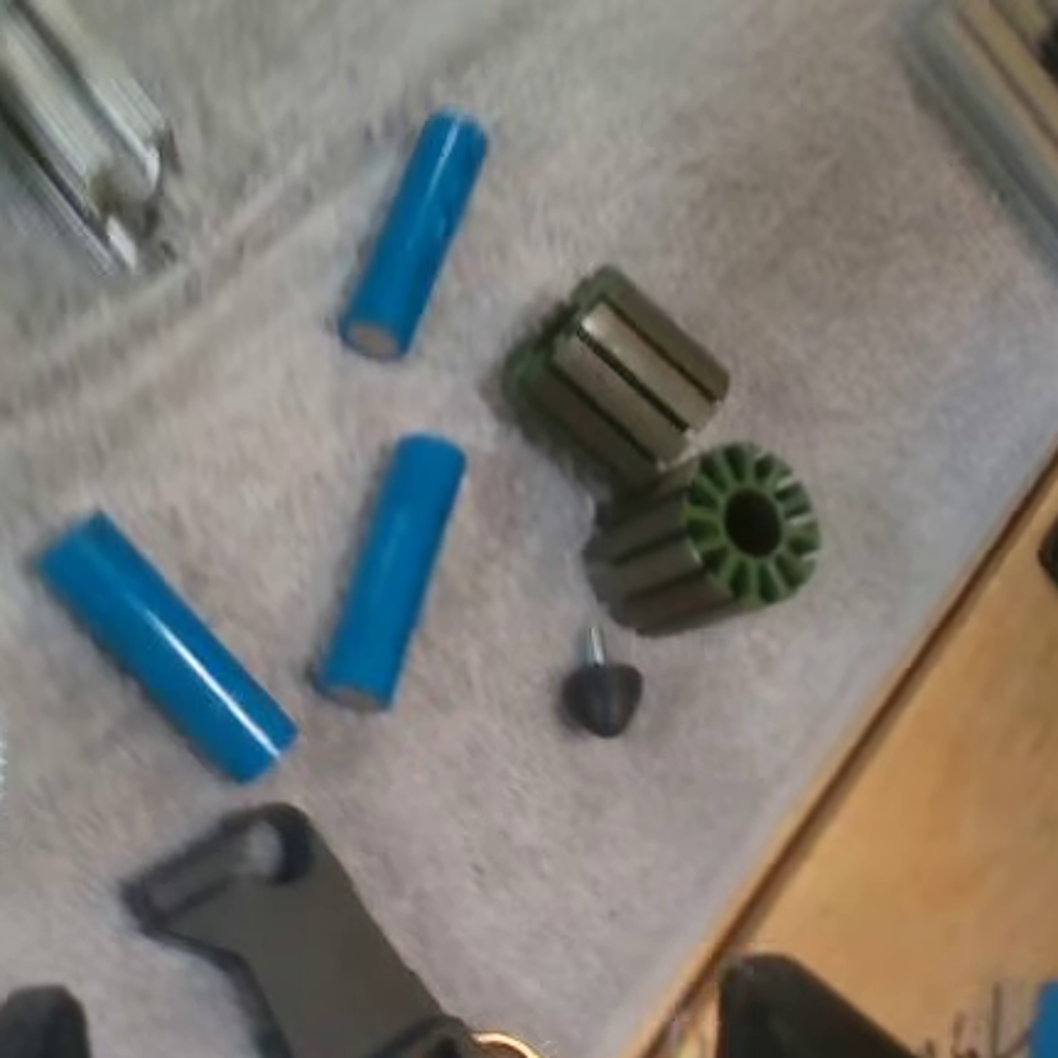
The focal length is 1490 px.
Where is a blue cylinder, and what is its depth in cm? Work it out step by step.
Position in the image: (94, 570)
Edge pixels: (61, 534), (271, 761)
Apparent size = √((271 - 61)² + (761 - 534)²) = 309 px
Real size ≈ 6.3 cm
Distance = focal length × real size / apparent size = 1490 × 6.3 / 309 = 30.4 cm
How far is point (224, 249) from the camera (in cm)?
34.8
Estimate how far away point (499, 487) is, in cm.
36.8
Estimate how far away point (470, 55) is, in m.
0.394
